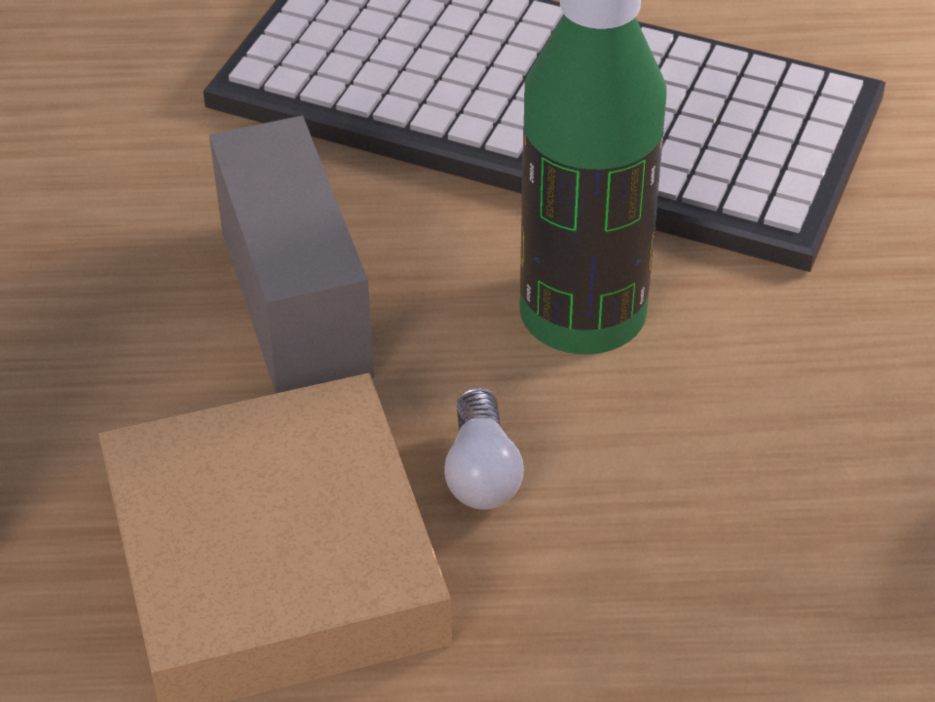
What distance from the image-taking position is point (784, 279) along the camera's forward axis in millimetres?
841

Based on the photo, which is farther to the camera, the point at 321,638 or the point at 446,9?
the point at 446,9

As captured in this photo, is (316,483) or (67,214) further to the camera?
(67,214)

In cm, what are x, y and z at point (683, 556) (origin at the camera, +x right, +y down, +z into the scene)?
(8.3, 7.9, 73.7)

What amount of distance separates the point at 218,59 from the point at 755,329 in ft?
1.02

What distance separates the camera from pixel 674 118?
895 millimetres

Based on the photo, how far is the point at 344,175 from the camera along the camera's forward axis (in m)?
0.89

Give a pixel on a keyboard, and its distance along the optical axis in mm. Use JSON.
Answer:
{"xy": [463, 109], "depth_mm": 900}

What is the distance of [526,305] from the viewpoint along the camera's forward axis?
0.81 meters

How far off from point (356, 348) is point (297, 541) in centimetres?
11.0

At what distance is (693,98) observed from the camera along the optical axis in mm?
900

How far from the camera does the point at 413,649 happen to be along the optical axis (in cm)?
70.3

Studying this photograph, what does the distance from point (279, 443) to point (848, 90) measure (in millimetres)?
343

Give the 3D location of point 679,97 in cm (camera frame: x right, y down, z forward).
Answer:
(10.0, -11.9, 90.1)

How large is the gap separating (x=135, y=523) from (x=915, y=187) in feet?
1.30

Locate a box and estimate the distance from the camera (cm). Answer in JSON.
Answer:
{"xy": [274, 542], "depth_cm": 70.4}

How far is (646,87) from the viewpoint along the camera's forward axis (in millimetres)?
723

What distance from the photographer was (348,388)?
0.76m
